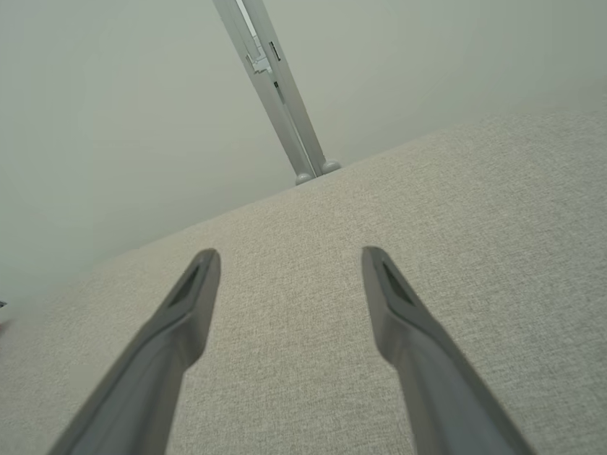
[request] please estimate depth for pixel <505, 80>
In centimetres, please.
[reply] Roughly 69.8cm.
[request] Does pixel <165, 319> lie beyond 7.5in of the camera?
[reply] No.
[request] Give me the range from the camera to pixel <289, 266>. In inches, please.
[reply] Roughly 12.7in.
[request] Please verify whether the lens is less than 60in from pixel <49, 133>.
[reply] Yes.
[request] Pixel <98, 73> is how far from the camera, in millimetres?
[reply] Roughly 656mm.
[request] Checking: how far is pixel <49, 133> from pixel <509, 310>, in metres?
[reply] Roughly 0.865m.
